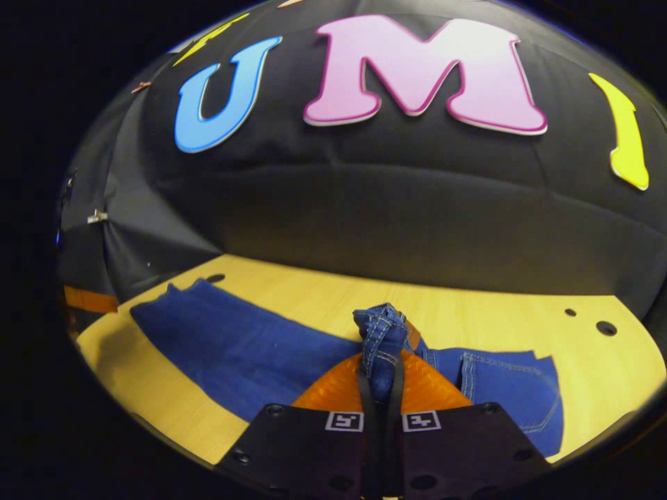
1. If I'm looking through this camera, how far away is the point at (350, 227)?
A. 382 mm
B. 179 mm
A
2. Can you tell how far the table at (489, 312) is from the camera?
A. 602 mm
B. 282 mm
B
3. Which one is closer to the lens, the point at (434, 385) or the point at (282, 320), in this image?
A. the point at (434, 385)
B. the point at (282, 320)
A
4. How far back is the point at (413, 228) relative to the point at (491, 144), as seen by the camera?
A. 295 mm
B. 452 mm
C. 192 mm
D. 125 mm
D
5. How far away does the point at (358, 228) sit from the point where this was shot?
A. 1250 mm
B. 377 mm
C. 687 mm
B
